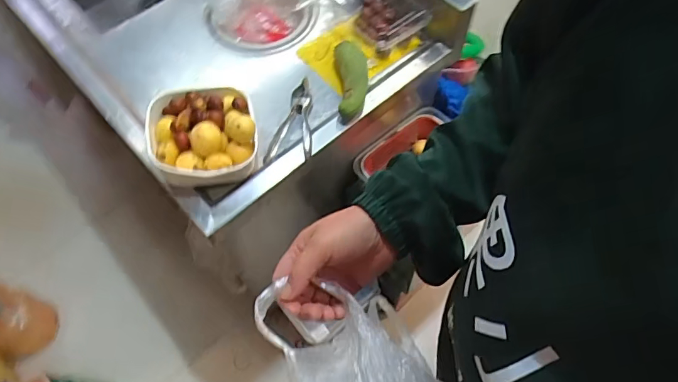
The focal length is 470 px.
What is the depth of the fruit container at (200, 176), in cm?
75.0
